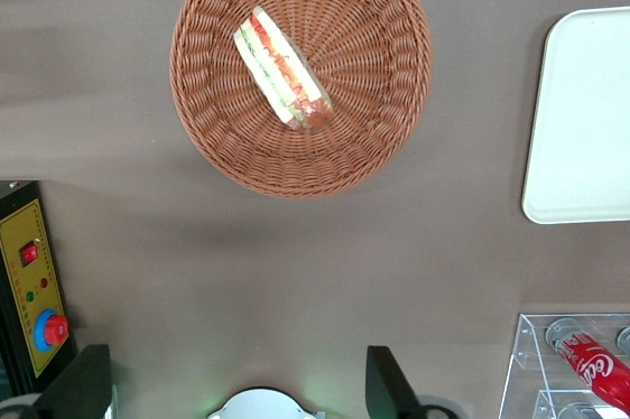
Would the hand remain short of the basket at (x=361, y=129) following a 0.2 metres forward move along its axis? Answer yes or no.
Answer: yes
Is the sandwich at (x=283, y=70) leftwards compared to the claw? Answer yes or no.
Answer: no
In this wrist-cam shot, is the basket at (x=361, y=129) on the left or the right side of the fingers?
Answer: right
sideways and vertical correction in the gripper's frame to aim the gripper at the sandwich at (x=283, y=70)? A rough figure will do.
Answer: right: 1 inch, up: 6 inches
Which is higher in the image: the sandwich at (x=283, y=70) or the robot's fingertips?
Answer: the sandwich at (x=283, y=70)
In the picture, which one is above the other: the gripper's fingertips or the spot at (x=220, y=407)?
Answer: the gripper's fingertips
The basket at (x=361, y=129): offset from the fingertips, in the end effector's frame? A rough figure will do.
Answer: right: 5 inches / up: 4 inches / forward: 16 inches
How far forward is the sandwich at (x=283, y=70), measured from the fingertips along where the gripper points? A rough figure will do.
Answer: 12 inches
